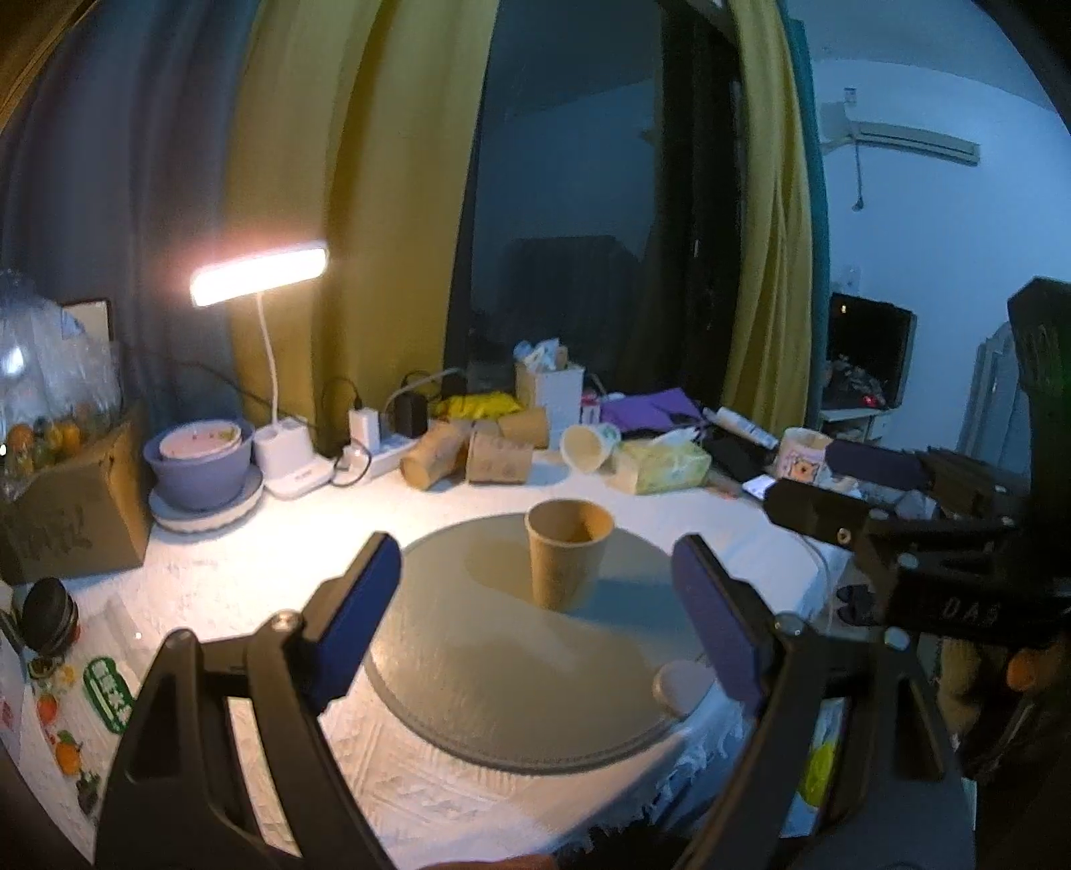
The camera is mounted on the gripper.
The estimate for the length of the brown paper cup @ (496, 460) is 8 cm.
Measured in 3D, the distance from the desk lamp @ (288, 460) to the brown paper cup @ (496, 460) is 29 cm.
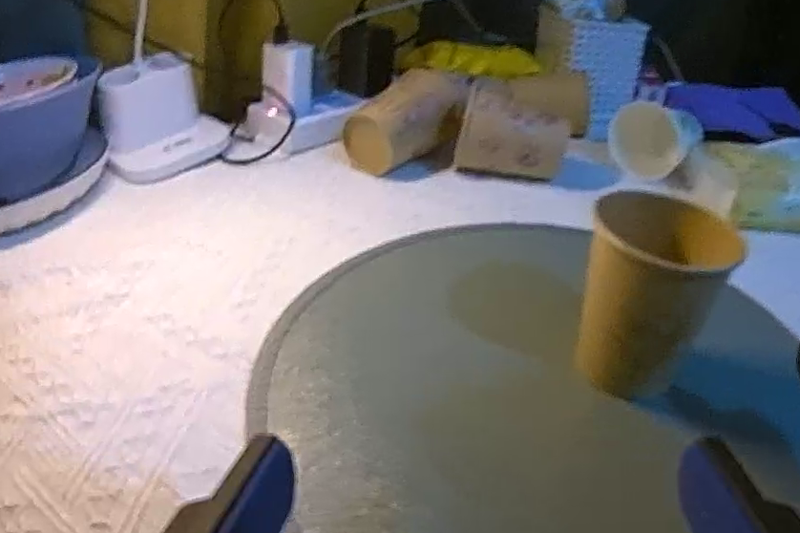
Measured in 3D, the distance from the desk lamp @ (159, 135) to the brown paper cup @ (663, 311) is 42 cm.
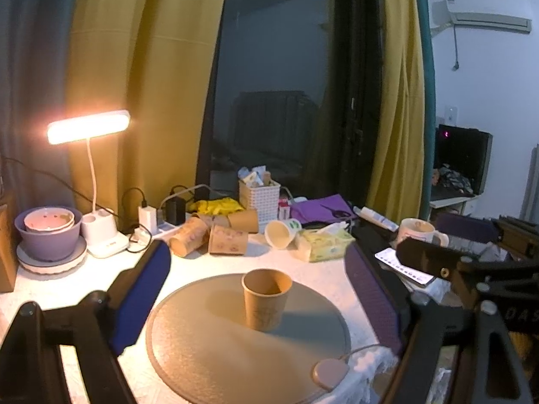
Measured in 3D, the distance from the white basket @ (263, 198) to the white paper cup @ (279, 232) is 15 cm.
